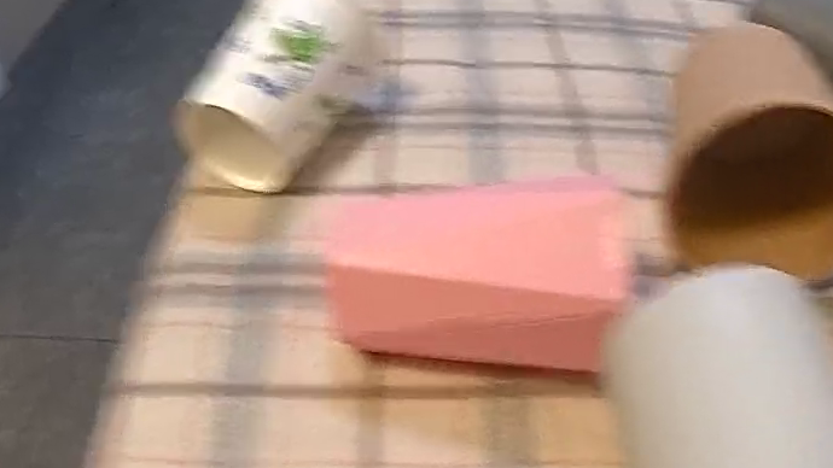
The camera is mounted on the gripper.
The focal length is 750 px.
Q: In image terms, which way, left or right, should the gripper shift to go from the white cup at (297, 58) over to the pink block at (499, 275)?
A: right
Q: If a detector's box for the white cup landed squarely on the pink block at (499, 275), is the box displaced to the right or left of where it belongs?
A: right
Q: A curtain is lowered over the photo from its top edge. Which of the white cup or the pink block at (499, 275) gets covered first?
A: the white cup
